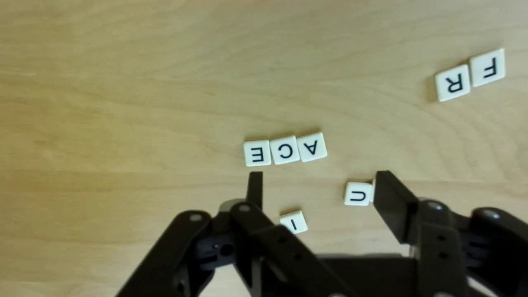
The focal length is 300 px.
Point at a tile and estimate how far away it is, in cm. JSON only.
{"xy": [451, 79], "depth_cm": 19.4}
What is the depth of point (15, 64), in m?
0.197
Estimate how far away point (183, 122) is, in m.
0.213
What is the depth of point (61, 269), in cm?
27.8
